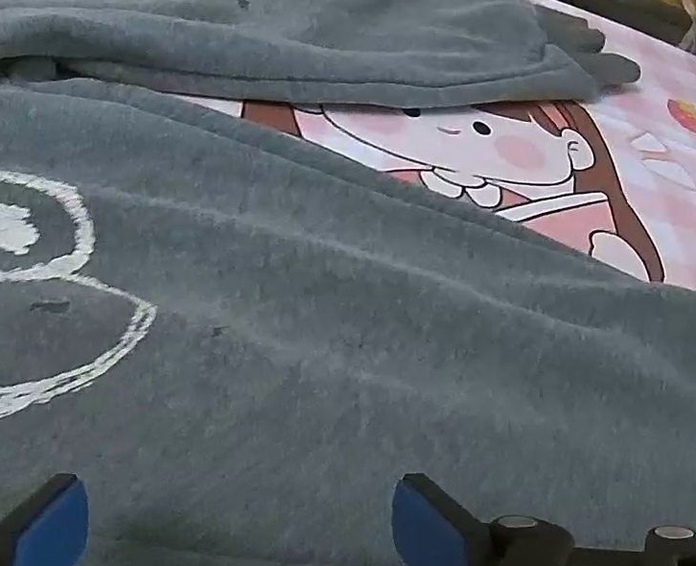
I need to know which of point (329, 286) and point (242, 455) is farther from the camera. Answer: Point (329, 286) sits farther back.
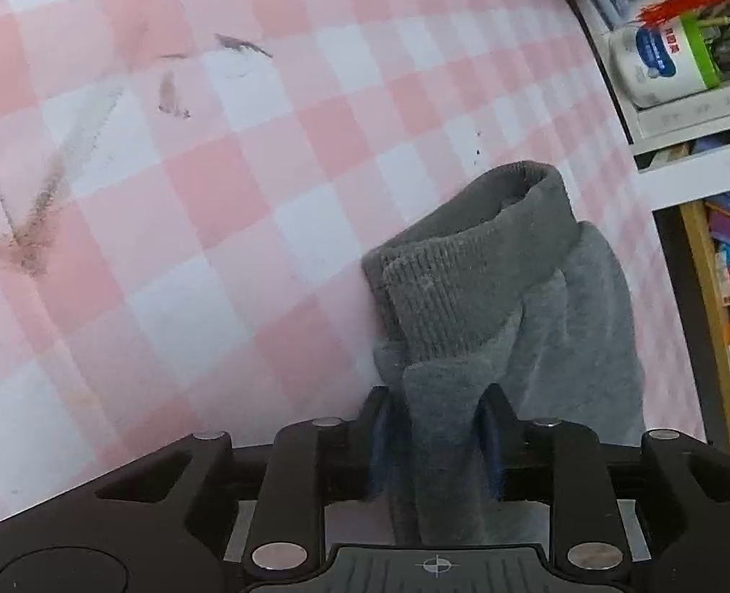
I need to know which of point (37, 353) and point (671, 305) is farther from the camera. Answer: Point (671, 305) sits farther back.
